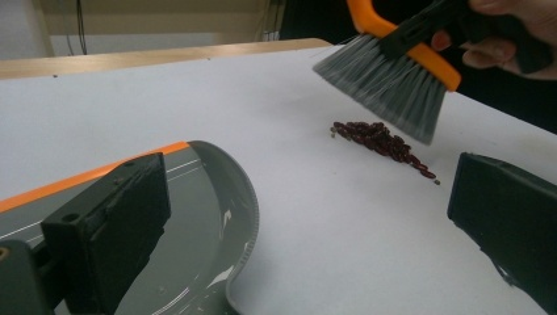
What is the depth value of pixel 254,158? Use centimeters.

The distance between the lens and pixel 254,158 is 27.5 cm.

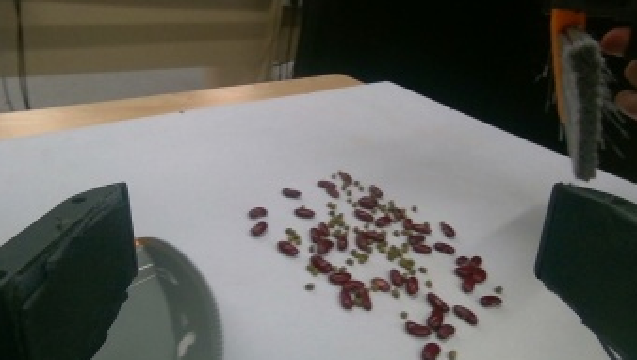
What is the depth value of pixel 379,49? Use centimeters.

The distance between the lens and pixel 379,49 is 126.2 cm.

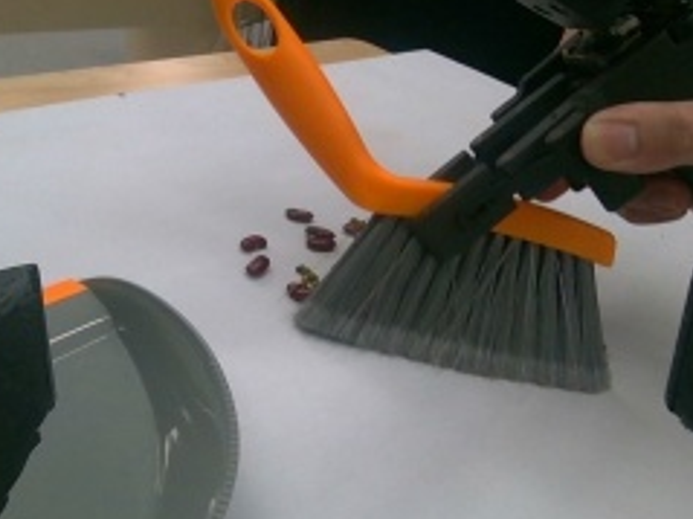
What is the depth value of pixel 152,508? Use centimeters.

The distance between the lens and pixel 152,508 is 19.2 cm.

